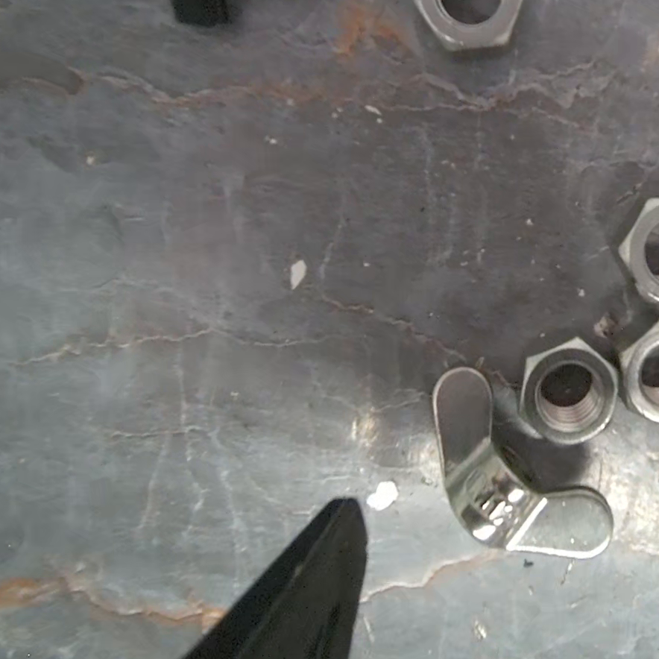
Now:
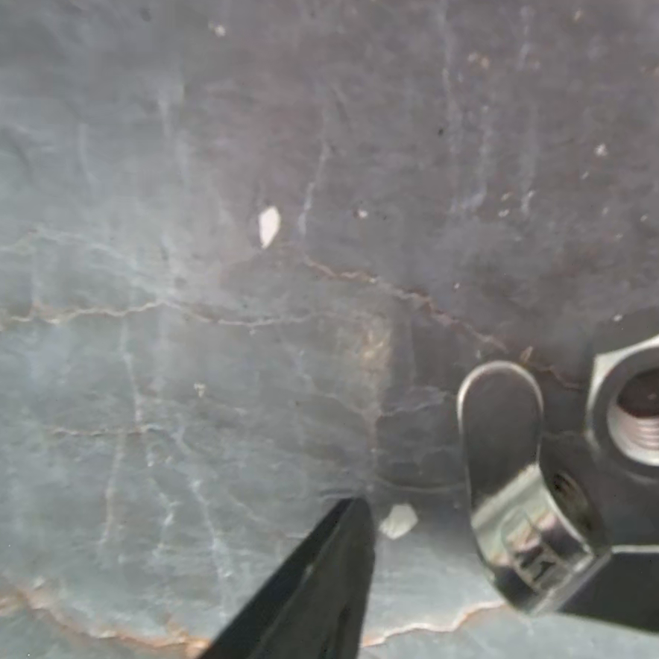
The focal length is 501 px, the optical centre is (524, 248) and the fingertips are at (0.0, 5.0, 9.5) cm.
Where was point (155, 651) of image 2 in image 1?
[175, 623]
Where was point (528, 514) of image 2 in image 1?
[485, 471]
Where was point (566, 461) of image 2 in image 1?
[509, 439]
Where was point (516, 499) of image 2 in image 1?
[476, 462]
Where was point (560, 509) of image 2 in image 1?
[508, 468]
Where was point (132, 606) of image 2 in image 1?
[159, 583]
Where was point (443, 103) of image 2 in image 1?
[424, 191]
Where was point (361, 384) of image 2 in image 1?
[359, 388]
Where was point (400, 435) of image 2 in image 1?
[387, 426]
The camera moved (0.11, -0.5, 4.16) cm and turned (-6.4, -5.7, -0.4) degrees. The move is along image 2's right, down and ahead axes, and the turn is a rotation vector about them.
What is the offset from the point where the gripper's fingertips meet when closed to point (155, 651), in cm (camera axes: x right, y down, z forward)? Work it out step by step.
In image 1: (175, 623)
Lens distortion: small
Corrected for the turn = (175, 623) rotated by (6.4, 5.7, 0.4) degrees = (263, 522)
Parallax in y = 522 - 651 = -129 px
Pixels from centre = 522 - 248 = 274 px
Depth = (focal length * move down - pixels from centre * move ahead) / parallax = (501 * (-0.5) - 274 * 4.16) / (-129) = (-250.5 - 1139.84) / (-129) = -1390.34 / (-129) = 10.8 cm
Right of the camera ~ -8.0 cm
Down from the camera ~ 8.2 cm
From the fingertips = (right, down, depth) - fingertips = (-8.0, 8.2, 10.8) - (0.0, 5.0, 9.5) = (-8.0, 3.2, 1.3) cm
Would closing now pinch that exact spot? no
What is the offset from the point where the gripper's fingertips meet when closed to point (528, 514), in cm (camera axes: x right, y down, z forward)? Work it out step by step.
In image 1: (485, 471)
Lens distortion: small
Corrected for the turn = (485, 471) rotated by (6.4, 5.7, 0.4) degrees = (534, 406)
Parallax in y = 406 - 514 = -108 px
Pixels from centre = 406 - 248 = 158 px
Depth = (focal length * move down - pixels from centre * move ahead) / parallax = (501 * (-0.5) - 158 * 4.16) / (-108) = (-250.5 - 657.28) / (-108) = -907.78 / (-108) = 8.4 cm
Right of the camera ~ 0.1 cm
Down from the camera ~ 4.2 cm
From the fingertips = (right, down, depth) - fingertips = (0.1, 4.2, 8.4) - (0.0, 5.0, 9.5) = (0.1, -0.8, -1.1) cm
Would closing now pinch that exact spot? maybe
